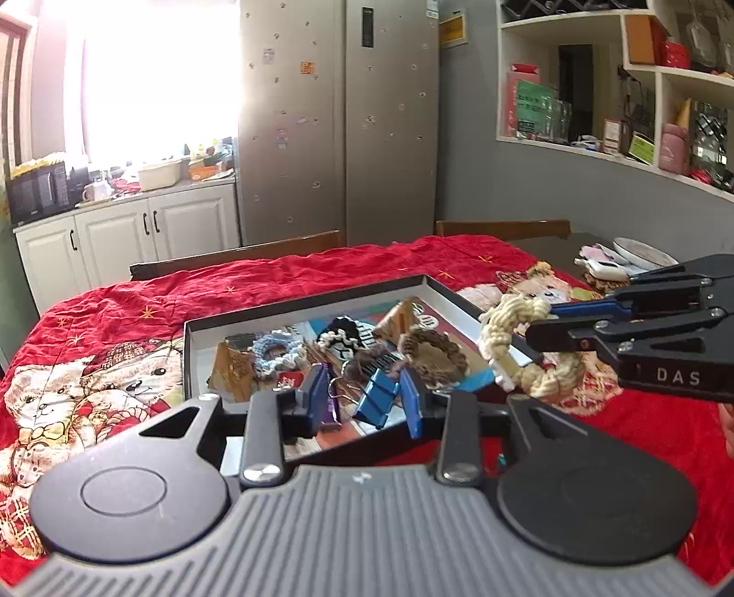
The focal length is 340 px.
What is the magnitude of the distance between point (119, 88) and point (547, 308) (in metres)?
2.41

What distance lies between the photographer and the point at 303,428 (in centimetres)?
10.3

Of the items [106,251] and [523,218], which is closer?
[523,218]

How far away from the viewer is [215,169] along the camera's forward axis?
1.60 meters

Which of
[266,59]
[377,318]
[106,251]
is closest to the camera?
[377,318]

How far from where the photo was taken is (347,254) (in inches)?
24.69

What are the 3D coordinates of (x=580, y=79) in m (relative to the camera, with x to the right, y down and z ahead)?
(1.532, -1.506, 1.701)

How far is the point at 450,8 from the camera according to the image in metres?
1.21

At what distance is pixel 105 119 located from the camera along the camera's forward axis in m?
1.47

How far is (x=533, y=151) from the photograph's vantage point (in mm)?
1096

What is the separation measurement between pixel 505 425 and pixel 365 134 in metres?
1.46

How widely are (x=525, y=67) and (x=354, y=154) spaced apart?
33.00 inches

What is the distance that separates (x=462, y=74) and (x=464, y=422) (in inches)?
65.76

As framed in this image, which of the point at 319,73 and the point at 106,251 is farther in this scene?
the point at 106,251

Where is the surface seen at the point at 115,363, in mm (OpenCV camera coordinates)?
(-300, 86, 326)

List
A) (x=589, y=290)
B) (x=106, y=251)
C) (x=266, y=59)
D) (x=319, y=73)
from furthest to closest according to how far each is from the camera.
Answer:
(x=106, y=251) → (x=319, y=73) → (x=266, y=59) → (x=589, y=290)

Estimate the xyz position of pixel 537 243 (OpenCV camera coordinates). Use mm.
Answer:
(445, -125, 791)

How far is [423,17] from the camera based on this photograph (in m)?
1.19

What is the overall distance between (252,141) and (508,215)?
1069mm

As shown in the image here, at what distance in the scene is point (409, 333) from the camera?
0.35m

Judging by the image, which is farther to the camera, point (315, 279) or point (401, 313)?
point (315, 279)

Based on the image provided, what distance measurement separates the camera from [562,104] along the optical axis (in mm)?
1010

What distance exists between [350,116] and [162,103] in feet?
4.23
